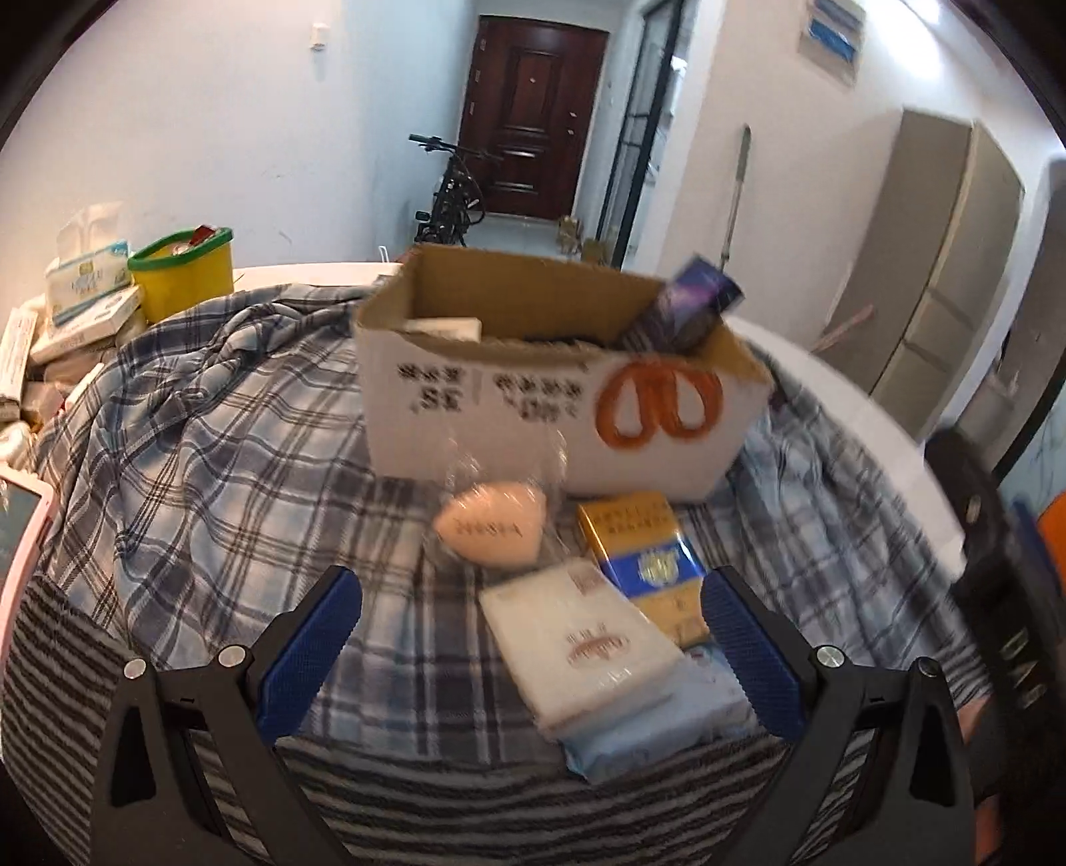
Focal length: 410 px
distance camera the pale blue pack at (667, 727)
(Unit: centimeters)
11.6 centimetres.
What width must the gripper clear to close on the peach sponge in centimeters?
5.0 centimetres.
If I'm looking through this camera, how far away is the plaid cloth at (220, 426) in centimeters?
23.1 centimetres.
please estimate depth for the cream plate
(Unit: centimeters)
The camera can't see the cream plate from here.
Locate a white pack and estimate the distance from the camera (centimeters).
(587, 647), 13.4 centimetres
